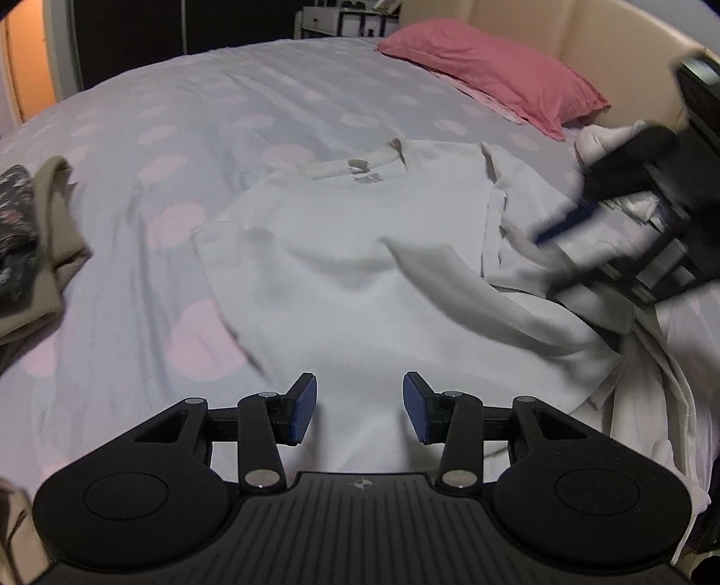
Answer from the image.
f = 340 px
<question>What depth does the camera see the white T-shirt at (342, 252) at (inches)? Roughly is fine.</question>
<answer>11 in</answer>
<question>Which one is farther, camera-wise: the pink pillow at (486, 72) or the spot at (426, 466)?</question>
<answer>the pink pillow at (486, 72)</answer>
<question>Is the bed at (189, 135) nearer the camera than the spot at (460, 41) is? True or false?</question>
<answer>true</answer>
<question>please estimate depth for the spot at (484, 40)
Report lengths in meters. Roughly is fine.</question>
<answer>0.74 m</answer>
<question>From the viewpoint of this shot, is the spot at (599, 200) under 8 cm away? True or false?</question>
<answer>false</answer>
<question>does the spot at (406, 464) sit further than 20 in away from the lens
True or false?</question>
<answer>false</answer>
